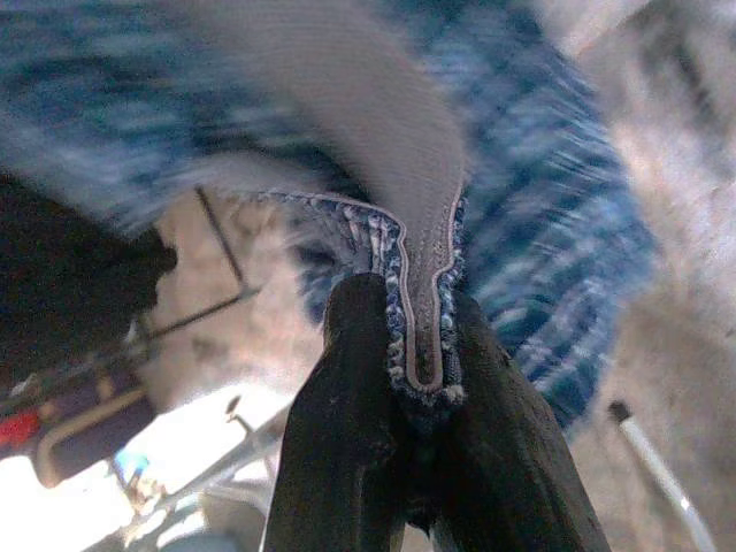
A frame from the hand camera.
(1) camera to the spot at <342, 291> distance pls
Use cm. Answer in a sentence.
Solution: In camera coordinates, the spot at <342, 291> has a depth of 7.8 centimetres.
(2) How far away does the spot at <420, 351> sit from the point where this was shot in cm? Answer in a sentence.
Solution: From the viewpoint of this photo, the spot at <420, 351> is 6.4 centimetres away.
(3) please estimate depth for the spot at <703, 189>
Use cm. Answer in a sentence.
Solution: The spot at <703, 189> is at a depth of 62.1 centimetres.
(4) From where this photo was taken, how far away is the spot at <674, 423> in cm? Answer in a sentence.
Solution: The estimated depth of the spot at <674, 423> from the camera is 73.7 centimetres.
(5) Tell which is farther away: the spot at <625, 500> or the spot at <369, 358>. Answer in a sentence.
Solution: Of the two, the spot at <625, 500> and the spot at <369, 358>, the farther is the spot at <625, 500>.
